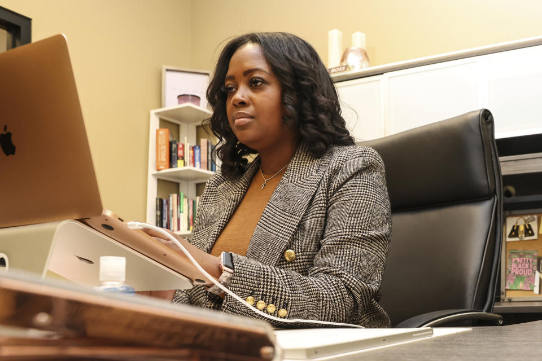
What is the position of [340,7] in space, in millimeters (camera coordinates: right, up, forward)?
(467, 1171, 3514)

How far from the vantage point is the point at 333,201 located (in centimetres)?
116

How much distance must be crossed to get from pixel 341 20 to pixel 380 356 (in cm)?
334

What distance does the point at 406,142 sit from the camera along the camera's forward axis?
57.0 inches

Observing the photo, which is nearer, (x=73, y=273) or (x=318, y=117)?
(x=73, y=273)

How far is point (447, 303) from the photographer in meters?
1.27

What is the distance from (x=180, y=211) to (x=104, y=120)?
2.58 feet

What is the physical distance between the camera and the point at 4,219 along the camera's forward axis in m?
0.75

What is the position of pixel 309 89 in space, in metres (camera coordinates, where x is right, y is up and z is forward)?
(0.10, 0.24, 1.39)

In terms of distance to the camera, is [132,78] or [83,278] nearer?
[83,278]

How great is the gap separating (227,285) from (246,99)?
0.61 meters

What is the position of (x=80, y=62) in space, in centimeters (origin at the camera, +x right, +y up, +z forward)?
(-121, 75, 329)

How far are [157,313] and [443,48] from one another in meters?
3.20

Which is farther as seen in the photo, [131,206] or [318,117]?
[131,206]

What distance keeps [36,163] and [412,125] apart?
2.34 meters

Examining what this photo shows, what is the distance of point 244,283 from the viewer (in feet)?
2.87

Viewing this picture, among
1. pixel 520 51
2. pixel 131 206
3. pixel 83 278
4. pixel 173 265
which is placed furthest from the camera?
pixel 131 206

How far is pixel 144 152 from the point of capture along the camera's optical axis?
144 inches

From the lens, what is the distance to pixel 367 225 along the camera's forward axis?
108cm

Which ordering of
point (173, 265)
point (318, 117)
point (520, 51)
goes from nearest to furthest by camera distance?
point (173, 265)
point (318, 117)
point (520, 51)

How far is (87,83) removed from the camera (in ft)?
10.9

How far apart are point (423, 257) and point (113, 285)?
975mm

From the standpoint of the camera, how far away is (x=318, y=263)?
107 centimetres
